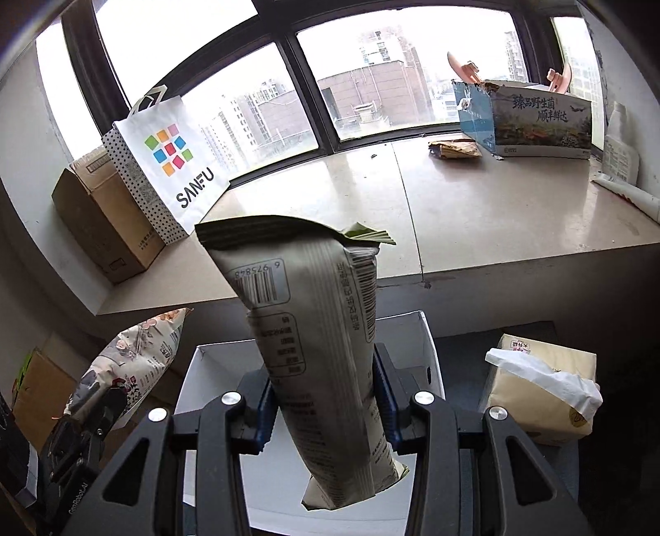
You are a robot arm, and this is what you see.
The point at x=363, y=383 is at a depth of nine centimetres.
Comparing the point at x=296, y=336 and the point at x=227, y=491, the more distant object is the point at x=296, y=336.
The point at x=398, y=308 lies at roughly twenty-nine centimetres from the camera.
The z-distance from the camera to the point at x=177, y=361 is sixty centimetres.
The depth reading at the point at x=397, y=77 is fifty-one centimetres.
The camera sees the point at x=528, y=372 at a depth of fourteen centimetres.
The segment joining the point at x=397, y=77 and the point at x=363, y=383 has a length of seventy-six centimetres.
